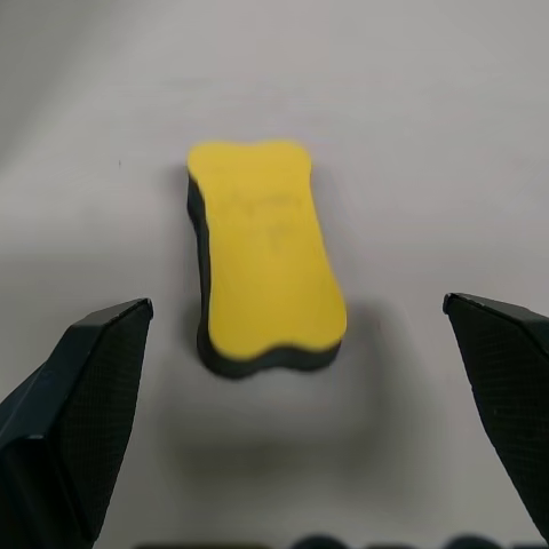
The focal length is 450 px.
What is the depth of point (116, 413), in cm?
7.9
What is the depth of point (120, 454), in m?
0.081
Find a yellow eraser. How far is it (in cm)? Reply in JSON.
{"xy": [265, 257], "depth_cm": 12.0}
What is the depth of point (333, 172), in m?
0.157
